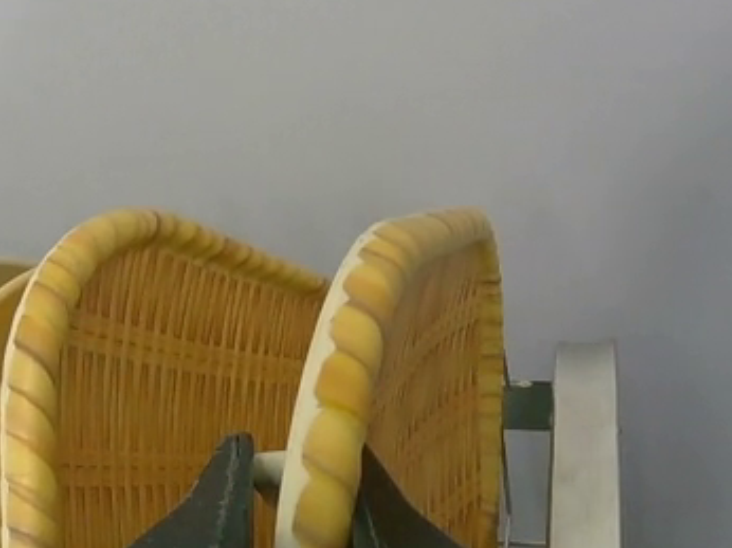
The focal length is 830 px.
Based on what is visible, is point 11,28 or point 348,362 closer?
point 348,362

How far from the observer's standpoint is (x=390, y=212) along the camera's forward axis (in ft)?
1.46

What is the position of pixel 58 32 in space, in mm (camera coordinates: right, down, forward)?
(-154, -120, 414)

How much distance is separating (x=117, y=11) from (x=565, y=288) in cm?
27.0

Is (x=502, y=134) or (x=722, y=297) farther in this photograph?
(x=722, y=297)

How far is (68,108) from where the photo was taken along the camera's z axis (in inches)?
17.32

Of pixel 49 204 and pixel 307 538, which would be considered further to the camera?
pixel 49 204

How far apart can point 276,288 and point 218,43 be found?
0.585ft

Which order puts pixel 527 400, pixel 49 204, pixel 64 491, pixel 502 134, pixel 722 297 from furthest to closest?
pixel 49 204 > pixel 722 297 > pixel 502 134 > pixel 527 400 > pixel 64 491

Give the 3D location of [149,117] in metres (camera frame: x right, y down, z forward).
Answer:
(-0.114, -0.081, 0.435)

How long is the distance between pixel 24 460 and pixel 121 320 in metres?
0.05

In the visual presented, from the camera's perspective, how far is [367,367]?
120mm

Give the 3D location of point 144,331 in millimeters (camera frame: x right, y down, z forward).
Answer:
(-57, 15, 210)

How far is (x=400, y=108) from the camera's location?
0.41m

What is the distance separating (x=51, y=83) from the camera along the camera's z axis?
1.419ft

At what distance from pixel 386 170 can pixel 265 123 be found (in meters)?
0.07

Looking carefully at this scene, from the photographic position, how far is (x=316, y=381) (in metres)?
0.12

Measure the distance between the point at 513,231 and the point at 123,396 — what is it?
0.28 metres

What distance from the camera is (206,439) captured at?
232 millimetres

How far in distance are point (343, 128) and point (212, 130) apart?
7.0 cm

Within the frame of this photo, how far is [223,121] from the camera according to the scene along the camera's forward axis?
429 millimetres

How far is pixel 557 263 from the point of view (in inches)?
17.66

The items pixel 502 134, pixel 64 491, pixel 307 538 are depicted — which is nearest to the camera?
pixel 307 538
